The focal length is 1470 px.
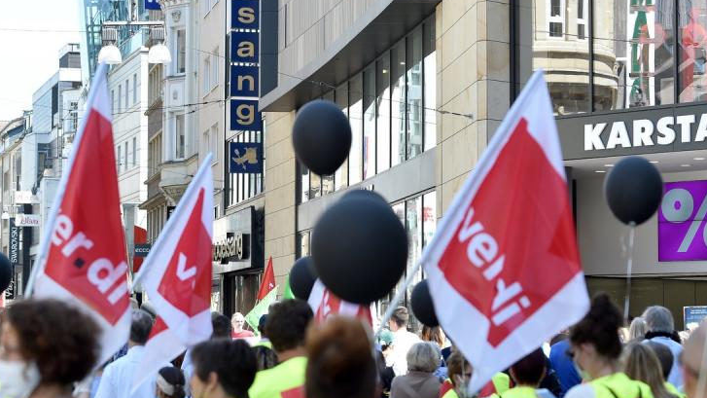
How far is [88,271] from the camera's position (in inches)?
298

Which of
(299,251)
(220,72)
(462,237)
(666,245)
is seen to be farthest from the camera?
(220,72)

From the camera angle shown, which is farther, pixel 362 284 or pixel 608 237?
pixel 608 237

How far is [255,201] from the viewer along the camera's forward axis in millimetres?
42094

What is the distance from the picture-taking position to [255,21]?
125ft

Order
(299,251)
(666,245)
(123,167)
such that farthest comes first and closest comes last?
(123,167) → (299,251) → (666,245)

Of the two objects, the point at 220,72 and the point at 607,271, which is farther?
the point at 220,72

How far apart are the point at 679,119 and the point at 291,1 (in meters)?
15.8

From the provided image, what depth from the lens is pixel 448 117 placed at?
25133 mm

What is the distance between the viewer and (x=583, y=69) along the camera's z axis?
76.7ft

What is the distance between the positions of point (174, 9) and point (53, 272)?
52488 millimetres

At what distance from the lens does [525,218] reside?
257 inches

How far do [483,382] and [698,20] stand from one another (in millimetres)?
17422

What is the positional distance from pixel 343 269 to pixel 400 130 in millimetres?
22777

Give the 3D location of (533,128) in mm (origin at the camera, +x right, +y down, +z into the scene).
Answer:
(820, -319, 6685)

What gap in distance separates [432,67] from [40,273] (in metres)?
20.2

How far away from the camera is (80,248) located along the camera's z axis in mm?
7559

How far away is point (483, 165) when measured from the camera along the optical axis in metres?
6.56

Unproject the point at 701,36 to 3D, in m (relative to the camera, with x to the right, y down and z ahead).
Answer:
(5.32, -2.48, 22.36)

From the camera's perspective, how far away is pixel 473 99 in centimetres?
2380

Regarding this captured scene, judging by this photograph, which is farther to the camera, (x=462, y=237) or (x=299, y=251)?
(x=299, y=251)

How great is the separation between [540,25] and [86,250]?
17.1 m

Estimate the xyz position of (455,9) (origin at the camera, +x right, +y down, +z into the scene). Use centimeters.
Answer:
(173, -322, 2492)
